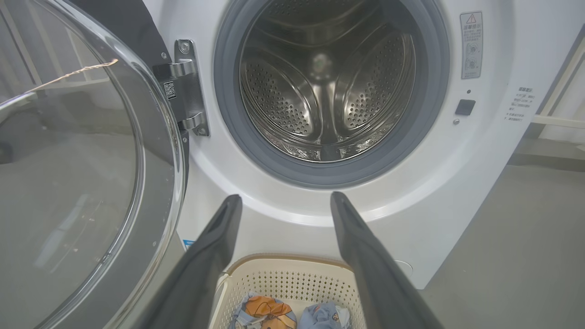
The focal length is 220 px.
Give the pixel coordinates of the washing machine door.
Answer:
[68,182]

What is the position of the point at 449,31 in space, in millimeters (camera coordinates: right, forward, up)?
(197, 270, 159)

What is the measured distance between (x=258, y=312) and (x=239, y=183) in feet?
0.828

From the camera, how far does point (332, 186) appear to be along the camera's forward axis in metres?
0.413

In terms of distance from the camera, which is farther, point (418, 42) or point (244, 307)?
point (244, 307)

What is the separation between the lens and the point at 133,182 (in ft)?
0.849

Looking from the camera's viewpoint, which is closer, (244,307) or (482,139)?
(482,139)

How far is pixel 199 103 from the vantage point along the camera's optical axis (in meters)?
0.336

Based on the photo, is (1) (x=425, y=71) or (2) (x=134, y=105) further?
(1) (x=425, y=71)

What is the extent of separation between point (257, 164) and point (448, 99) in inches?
12.09

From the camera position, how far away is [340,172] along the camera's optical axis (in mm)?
406

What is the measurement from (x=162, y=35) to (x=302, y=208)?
353 mm

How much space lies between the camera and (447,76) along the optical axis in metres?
0.297

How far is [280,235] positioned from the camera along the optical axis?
18.22 inches

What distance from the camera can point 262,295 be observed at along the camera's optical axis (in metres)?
0.506

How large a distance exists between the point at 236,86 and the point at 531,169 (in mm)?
1521

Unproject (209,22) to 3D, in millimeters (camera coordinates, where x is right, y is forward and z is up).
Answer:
(-102, 285, 177)

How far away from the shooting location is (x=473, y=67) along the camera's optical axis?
0.942 feet
